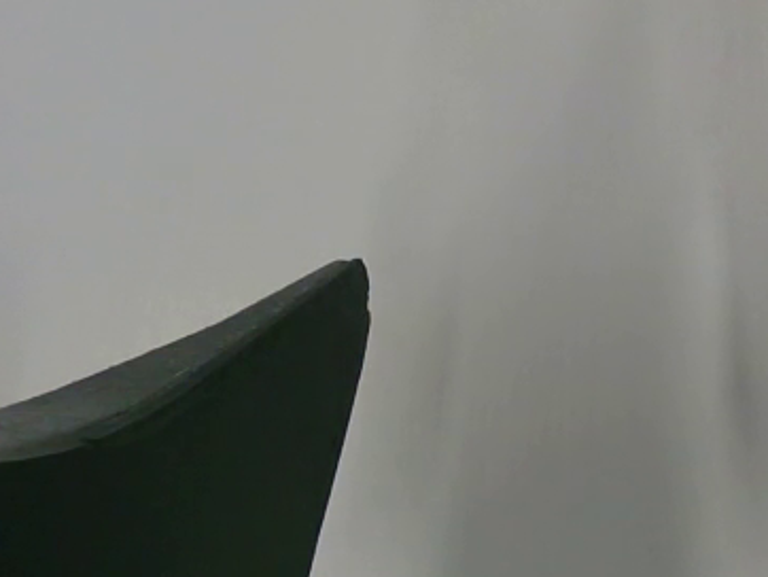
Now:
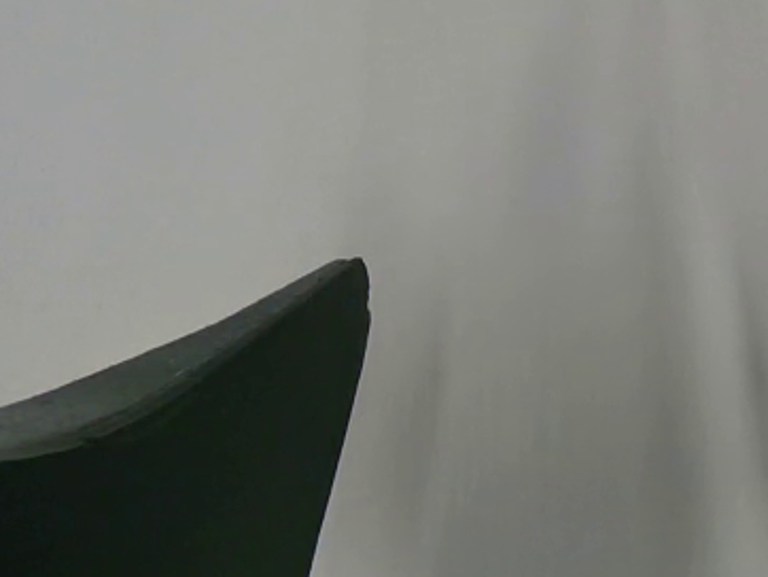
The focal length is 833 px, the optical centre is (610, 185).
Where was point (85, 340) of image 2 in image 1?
[211, 313]
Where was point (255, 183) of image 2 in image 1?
[370, 179]
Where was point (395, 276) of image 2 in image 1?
[500, 278]
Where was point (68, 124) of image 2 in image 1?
[195, 108]
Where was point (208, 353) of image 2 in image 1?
on the gripper
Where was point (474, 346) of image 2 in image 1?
[572, 350]
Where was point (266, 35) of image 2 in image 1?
[381, 38]
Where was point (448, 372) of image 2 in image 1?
[547, 372]
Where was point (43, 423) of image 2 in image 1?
on the gripper
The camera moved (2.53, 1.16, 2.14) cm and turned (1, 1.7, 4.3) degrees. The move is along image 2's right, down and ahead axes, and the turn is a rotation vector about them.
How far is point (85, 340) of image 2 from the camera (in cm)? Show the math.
Match in image 1: (211, 313)
Lens distortion: small
Corrected for the turn = (211, 313) rotated by (-1, -1.7, -4.3) degrees = (190, 361)
Shift in x = 190 - 85 = 105 px
Pixels from centre = 190 - 610 = -420 px
Depth = (focal length × move right - pixels from centre × move ahead) / shift = (833 × 2.53 - (-420) × 2.14) / 105 = (2107.49 - (-898.8)) / 105 = 3006.29 / 105 = 28.6 cm
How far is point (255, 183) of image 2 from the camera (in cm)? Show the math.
Match in image 1: (370, 179)
Lens distortion: small
Corrected for the turn = (370, 179) rotated by (-1, -1.7, -4.3) degrees = (344, 213)
Shift in x = 344 - 255 = 89 px
Pixels from centre = 344 - 610 = -266 px
Depth = (focal length × move right - pixels from centre × move ahead) / shift = (833 × 2.53 - (-266) × 2.14) / 89 = (2107.49 - (-569.24)) / 89 = 2676.73 / 89 = 30.1 cm
